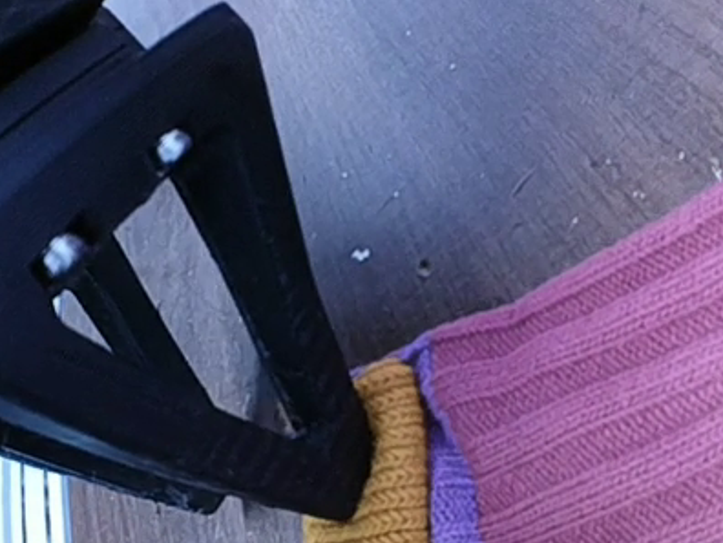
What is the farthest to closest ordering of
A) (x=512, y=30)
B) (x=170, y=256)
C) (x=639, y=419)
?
(x=170, y=256) > (x=512, y=30) > (x=639, y=419)

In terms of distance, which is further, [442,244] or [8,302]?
[442,244]

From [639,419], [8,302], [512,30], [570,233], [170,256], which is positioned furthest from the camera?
[170,256]

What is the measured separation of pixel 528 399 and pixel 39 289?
0.233ft

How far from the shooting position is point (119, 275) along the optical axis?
0.130m

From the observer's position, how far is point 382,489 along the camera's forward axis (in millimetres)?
96

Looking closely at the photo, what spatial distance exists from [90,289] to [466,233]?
0.272ft

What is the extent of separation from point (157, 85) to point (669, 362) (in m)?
0.077

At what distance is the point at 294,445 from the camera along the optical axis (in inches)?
3.45

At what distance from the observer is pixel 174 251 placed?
19.7cm

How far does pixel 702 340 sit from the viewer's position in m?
0.078

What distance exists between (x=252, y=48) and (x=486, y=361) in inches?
2.39

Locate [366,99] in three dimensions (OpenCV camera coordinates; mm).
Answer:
(1, -43, 152)

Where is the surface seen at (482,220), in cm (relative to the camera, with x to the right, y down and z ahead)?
(2.3, -1.0, 11.5)

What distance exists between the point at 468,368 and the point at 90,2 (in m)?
0.078

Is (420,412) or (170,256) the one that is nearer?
(420,412)

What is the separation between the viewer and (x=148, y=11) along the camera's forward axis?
1.081 feet

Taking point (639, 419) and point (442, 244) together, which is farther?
point (442, 244)

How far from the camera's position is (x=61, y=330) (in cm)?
5.9

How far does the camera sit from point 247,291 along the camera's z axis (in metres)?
0.093

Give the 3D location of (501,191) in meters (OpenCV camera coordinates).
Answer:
(0.026, -0.015, 0.114)

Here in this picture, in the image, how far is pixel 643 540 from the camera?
0.073m

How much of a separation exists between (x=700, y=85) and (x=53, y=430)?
4.26 inches
